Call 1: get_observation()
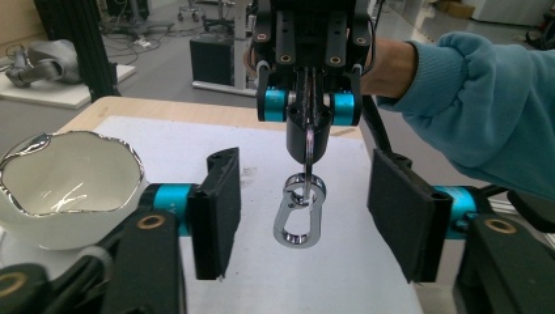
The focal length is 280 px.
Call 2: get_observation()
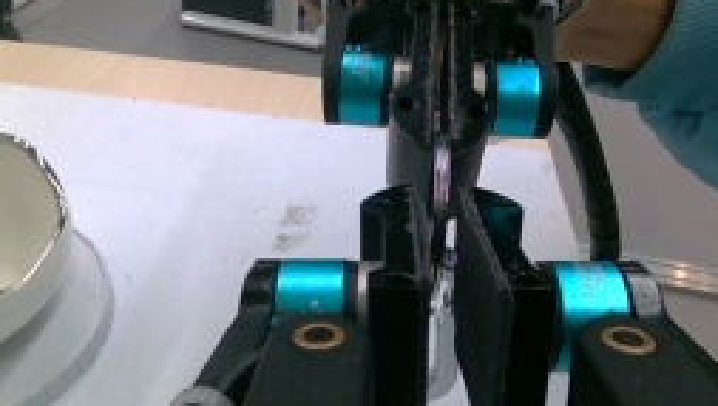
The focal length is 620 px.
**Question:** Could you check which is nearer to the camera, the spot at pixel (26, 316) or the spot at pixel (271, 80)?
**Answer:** the spot at pixel (26, 316)

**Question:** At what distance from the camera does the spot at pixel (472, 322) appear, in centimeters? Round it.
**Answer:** 9 cm

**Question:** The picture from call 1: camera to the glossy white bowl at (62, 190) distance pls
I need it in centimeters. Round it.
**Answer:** 33 cm

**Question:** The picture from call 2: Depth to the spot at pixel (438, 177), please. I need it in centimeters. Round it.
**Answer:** 11 cm

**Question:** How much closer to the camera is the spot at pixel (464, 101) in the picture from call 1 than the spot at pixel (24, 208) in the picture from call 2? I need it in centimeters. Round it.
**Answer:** 9 cm

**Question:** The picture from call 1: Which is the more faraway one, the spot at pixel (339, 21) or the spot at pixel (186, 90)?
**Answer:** the spot at pixel (186, 90)

